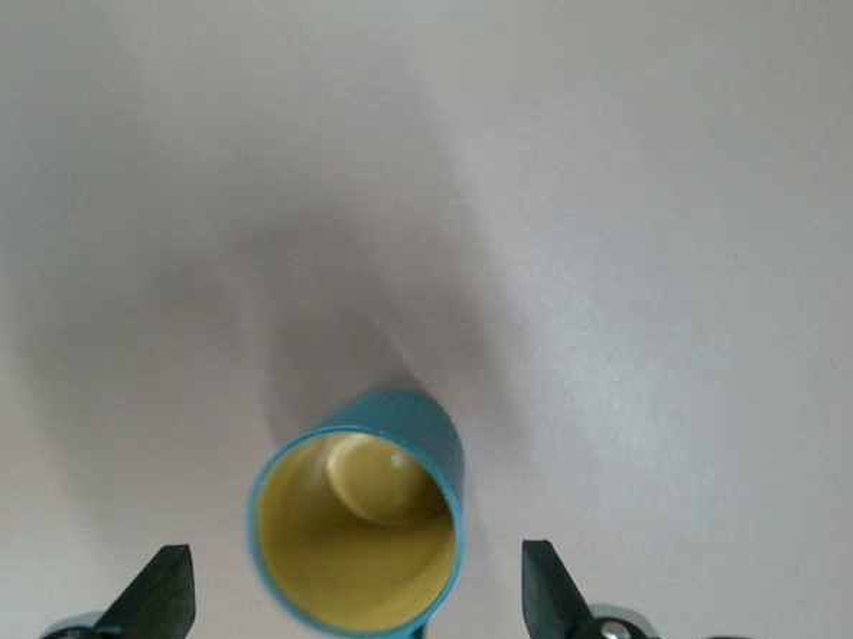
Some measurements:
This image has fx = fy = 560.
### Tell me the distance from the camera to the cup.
approx. 280 mm

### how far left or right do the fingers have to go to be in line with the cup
left by 8 mm

